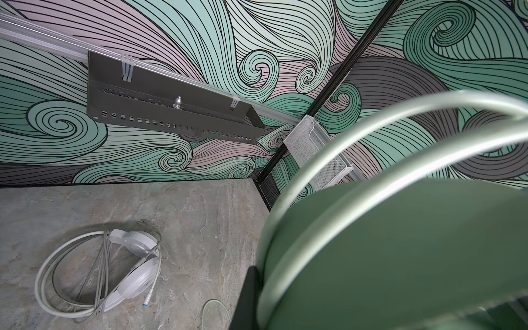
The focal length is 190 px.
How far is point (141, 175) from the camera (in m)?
0.673
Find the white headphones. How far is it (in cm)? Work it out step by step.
Position in the image: (140, 242)
Endpoints: (92, 231), (104, 311)
Apparent size = √((104 − 92)² + (311 − 231)²) = 81 px
Real size ≈ 20.3 cm
Depth = focal length × real size ÷ apparent size = 190 × 20.3 ÷ 81 = 47.6 cm
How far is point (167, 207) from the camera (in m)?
0.659
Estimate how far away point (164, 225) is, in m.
0.614
